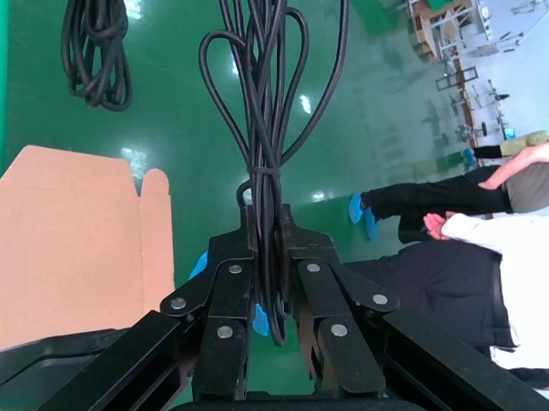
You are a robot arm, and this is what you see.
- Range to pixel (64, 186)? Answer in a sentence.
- The depth of pixel (64, 186) is 454 mm.
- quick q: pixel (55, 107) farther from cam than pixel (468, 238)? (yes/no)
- No
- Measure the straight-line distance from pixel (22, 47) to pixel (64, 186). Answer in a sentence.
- The distance from pixel (22, 47) to pixel (64, 186) is 223 mm.
